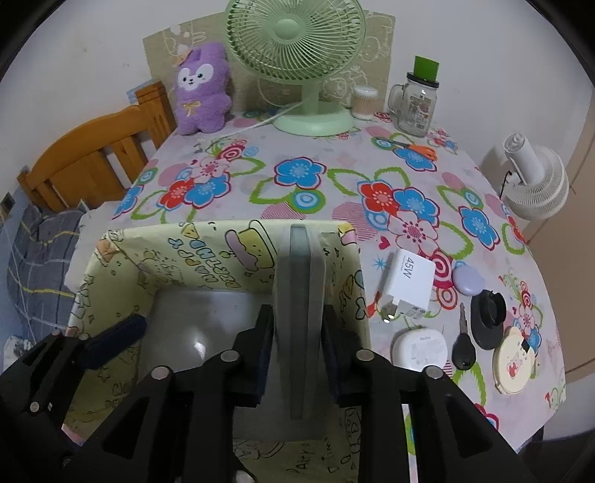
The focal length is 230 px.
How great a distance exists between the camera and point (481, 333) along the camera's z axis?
0.572 feet

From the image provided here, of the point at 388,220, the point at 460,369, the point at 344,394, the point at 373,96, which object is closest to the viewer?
the point at 344,394

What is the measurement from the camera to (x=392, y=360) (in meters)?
0.176

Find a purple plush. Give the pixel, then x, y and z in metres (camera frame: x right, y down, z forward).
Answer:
[200,88], at (-0.195, -0.340, 0.350)

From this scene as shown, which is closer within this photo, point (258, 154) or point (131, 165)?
point (258, 154)

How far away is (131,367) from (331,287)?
192 mm

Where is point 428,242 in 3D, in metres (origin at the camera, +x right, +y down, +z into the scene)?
(0.161, -0.014, 0.246)

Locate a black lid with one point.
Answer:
[487,319]

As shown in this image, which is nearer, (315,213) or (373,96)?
(315,213)

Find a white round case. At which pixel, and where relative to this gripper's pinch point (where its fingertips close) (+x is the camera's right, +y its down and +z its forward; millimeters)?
(418, 349), offset (102, 44, 31)

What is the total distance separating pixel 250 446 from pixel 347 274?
0.154 meters

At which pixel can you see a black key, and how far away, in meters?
[463,349], 0.167 meters

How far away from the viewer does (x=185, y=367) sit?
0.168 metres

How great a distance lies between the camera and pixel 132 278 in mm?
167

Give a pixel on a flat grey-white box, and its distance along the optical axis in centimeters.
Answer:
[297,308], 9.7 centimeters

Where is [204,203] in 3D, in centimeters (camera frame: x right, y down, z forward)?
(-12.6, -7.0, 29.4)

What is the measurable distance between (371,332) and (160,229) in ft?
0.635

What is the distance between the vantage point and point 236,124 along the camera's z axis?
0.442m

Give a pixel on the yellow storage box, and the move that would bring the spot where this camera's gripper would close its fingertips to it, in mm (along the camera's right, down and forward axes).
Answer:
(111,260), offset (-153, -32, 14)

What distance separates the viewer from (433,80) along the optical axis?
29.6 cm

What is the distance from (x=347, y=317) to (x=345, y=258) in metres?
0.034

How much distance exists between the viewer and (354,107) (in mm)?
436

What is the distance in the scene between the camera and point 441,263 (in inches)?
9.04
